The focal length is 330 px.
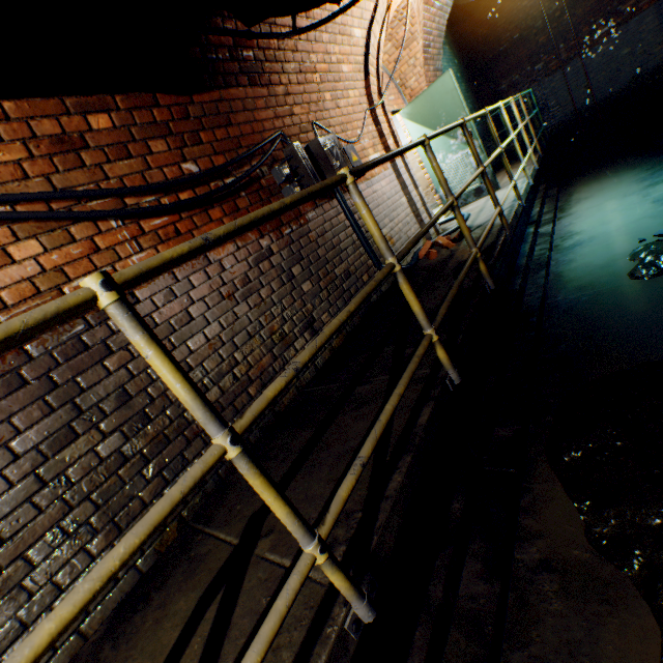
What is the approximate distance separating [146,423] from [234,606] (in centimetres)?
116

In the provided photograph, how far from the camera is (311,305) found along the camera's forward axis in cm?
326

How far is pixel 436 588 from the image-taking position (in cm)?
166

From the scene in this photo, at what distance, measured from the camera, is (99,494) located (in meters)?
1.81

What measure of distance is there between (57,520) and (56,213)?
5.30 feet

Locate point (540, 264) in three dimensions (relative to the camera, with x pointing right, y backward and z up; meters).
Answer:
(2.86, -4.55, 0.92)

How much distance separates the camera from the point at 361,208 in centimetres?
168

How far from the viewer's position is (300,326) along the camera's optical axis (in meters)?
3.10

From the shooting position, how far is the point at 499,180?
6820mm

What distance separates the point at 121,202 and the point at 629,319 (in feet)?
13.6

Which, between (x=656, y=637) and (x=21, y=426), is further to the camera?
(x=21, y=426)

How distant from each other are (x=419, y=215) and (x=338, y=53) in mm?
2385

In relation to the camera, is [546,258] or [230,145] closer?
[230,145]

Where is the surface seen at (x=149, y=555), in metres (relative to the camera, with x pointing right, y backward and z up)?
(-1.04, -1.90, -1.29)

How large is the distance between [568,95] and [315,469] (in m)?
13.1

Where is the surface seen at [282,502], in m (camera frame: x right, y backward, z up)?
(-0.15, -0.98, -0.51)

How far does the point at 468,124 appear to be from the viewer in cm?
565

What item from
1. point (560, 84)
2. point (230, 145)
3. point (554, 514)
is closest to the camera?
point (554, 514)

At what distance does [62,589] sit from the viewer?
1627 mm

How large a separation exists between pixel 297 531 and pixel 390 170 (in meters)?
5.16

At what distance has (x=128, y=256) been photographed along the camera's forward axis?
7.05 feet

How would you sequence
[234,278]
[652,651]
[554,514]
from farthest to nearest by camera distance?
[234,278], [554,514], [652,651]

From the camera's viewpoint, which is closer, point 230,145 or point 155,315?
point 155,315
